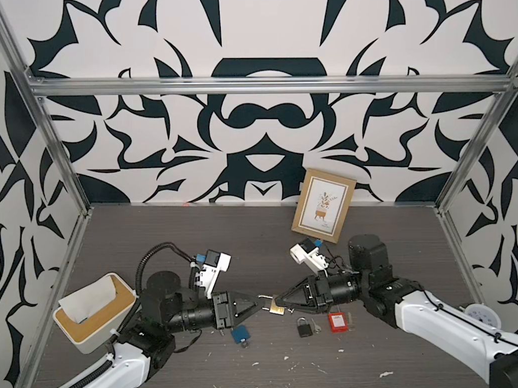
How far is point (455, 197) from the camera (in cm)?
123.0
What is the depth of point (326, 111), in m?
1.04
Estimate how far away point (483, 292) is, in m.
1.10
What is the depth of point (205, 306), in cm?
68.6
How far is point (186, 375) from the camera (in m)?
0.89
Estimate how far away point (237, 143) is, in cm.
111.5
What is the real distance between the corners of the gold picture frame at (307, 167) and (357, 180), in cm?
14.8
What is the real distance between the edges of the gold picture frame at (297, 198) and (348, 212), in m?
0.15
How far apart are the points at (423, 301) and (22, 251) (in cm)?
92.3
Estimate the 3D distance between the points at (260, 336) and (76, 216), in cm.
75.9
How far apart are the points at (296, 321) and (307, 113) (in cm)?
56.5
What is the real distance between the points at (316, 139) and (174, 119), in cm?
40.9
